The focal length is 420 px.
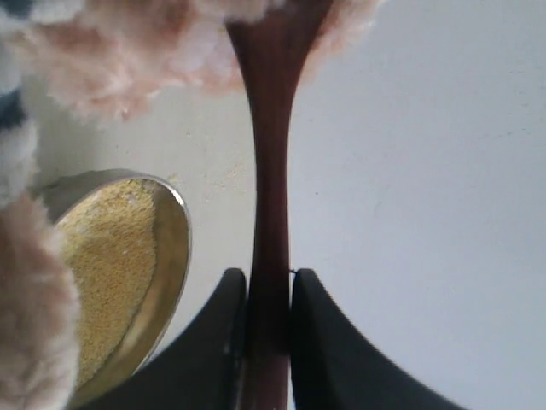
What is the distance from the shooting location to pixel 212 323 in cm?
8.6

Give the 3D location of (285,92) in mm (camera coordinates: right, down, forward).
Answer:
(4, -25, 110)

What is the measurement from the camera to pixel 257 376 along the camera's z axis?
0.320 feet

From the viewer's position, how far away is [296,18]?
0.110 m

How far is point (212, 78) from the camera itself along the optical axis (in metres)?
0.117

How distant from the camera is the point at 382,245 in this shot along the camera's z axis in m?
0.545

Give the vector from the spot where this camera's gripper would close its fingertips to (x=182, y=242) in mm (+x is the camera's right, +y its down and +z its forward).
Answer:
(-62, 7, 175)

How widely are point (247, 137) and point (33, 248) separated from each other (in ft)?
1.345

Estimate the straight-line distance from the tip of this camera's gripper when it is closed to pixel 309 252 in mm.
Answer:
491

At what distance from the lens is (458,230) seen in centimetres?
49.2

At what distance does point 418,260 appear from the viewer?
0.529 meters

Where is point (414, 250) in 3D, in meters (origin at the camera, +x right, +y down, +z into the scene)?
(0.178, 0.079, 0.526)

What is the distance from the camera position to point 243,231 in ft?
1.756

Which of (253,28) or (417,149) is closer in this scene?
(253,28)

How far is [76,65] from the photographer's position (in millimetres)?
103

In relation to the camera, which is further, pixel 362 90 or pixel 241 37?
pixel 362 90

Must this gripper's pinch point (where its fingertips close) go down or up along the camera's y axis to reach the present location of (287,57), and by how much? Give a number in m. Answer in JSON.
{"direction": "up", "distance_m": 0.066}

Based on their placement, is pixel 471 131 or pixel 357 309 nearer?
pixel 471 131

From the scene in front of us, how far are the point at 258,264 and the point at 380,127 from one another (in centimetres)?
42.0

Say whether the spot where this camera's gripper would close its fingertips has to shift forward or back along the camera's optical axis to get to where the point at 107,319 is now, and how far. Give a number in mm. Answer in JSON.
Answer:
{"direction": "forward", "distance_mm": 149}

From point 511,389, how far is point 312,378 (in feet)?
1.897

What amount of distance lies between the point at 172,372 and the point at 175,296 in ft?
0.785

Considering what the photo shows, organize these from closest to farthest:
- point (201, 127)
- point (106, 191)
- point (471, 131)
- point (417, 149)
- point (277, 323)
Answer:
1. point (277, 323)
2. point (106, 191)
3. point (201, 127)
4. point (471, 131)
5. point (417, 149)

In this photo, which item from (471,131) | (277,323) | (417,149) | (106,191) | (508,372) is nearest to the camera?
(277,323)

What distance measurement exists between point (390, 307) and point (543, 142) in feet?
0.908

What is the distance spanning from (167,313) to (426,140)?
1.102ft

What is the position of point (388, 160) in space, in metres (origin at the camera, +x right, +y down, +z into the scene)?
(0.140, -0.032, 0.502)
